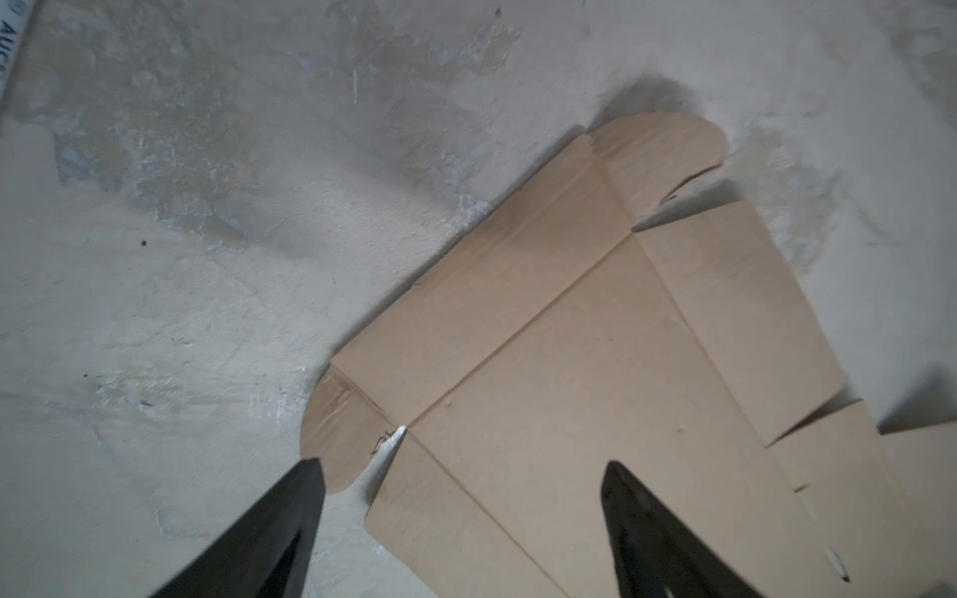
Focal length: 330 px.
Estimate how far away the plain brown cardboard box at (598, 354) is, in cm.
17.5
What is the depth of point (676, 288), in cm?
16.5
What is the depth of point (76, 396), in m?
0.14
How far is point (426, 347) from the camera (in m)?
0.16
